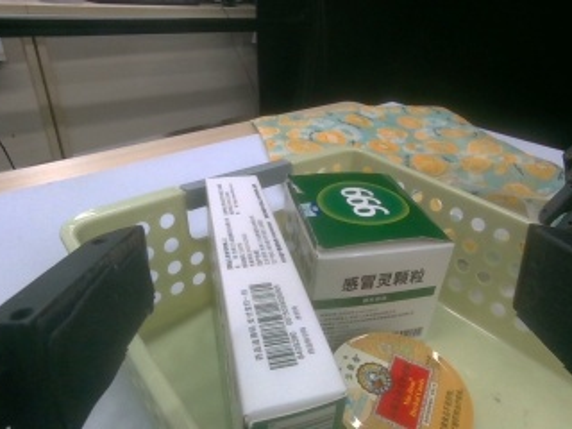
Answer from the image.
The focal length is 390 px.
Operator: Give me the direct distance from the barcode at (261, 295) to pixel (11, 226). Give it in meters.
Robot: About 0.29 meters
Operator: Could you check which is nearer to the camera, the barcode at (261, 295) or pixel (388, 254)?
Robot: The barcode at (261, 295)
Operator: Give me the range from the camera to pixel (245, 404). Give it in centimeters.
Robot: About 10 centimeters
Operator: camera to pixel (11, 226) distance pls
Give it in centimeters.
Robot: About 33 centimeters
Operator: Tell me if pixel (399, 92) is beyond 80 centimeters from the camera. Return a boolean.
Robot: True
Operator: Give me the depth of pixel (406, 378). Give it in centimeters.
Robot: About 19 centimeters
